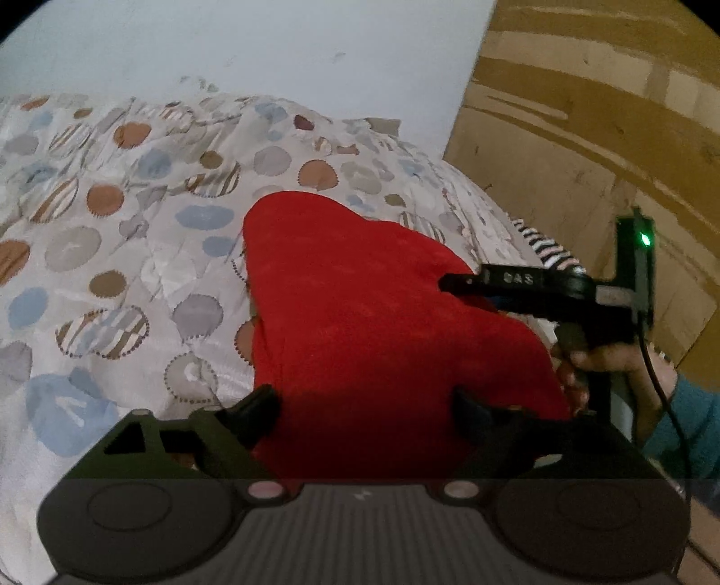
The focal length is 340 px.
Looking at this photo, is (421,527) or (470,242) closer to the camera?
(421,527)

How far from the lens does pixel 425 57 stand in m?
1.124

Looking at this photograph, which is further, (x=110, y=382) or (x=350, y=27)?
(x=350, y=27)

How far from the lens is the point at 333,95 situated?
1.154 metres

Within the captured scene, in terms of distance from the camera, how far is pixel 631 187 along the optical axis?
656 millimetres

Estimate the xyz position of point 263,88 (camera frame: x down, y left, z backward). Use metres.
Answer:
(-0.880, 0.394, -1.053)

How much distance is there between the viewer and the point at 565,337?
0.236 meters

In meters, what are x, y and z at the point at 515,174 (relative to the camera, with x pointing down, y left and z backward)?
(-0.512, -0.558, -1.072)

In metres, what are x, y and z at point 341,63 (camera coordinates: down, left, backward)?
(-1.005, 0.092, -1.070)

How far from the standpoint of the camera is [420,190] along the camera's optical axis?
55.7 centimetres

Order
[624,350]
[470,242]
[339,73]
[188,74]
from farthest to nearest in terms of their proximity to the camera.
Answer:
[339,73] > [188,74] > [470,242] > [624,350]

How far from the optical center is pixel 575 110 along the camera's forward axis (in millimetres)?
773

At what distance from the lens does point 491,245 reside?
51.5 cm

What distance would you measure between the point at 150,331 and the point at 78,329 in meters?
0.064

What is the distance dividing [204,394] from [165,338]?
0.062 meters

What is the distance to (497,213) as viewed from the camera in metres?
0.647

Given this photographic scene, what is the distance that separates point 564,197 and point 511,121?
0.412 metres

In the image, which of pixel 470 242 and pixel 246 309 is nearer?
pixel 246 309

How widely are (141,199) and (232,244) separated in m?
0.151

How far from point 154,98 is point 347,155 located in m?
1.049

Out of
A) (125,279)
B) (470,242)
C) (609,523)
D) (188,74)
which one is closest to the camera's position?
(609,523)

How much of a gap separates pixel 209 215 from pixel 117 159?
0.177 metres

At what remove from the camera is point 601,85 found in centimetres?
65.5
